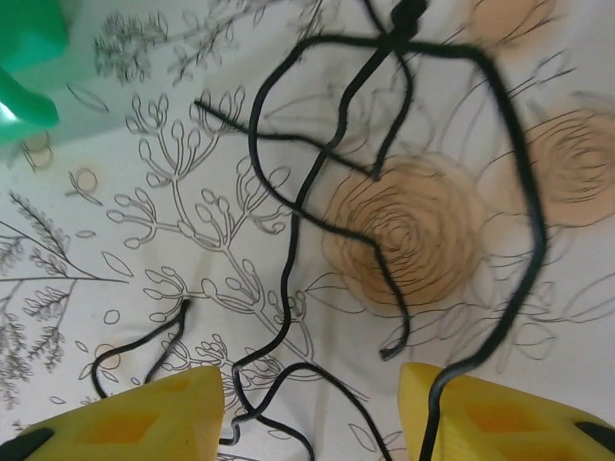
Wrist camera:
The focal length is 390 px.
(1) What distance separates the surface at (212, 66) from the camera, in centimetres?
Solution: About 9.9 centimetres.
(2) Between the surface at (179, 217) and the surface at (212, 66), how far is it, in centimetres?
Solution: Roughly 4.1 centimetres in a straight line.
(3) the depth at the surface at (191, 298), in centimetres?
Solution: The surface at (191, 298) sits about 11.2 centimetres away.
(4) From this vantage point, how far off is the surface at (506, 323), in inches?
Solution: I'd estimate 3.8 inches.
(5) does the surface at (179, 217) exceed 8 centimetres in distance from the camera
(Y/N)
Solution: Y
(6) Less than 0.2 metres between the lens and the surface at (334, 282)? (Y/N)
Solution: Y
